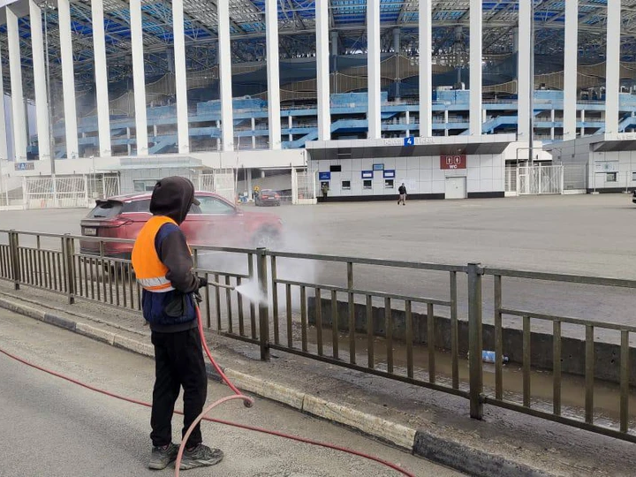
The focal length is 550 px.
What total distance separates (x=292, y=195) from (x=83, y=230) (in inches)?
1267

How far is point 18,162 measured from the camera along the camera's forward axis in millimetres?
64408

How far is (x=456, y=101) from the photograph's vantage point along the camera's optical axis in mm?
78717

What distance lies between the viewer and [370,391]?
455 cm

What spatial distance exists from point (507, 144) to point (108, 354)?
40.5 m

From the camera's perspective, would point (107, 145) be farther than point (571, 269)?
Yes

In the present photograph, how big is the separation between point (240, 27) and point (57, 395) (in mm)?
71484

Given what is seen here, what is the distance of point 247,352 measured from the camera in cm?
566

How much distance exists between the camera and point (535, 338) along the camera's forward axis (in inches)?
221

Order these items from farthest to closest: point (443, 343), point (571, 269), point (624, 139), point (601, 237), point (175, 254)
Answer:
point (624, 139), point (601, 237), point (571, 269), point (443, 343), point (175, 254)

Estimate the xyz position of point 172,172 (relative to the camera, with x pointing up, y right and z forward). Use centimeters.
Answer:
(524, -1157, 4354)

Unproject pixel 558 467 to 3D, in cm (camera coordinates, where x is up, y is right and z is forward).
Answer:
(-130, 137, 320)

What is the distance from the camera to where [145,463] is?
11.5 ft

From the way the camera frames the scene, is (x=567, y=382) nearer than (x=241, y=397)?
No

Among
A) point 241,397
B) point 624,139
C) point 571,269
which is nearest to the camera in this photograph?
point 241,397

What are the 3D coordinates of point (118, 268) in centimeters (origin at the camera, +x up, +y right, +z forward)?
(-40, -260, 710)

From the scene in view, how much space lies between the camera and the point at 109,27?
70172mm

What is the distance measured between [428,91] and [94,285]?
5326 cm

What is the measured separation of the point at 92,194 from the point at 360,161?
21494mm

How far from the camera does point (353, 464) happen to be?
350 cm

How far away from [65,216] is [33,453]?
29.0 meters

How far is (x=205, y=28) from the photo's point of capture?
7026 cm

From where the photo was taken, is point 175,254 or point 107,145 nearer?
point 175,254
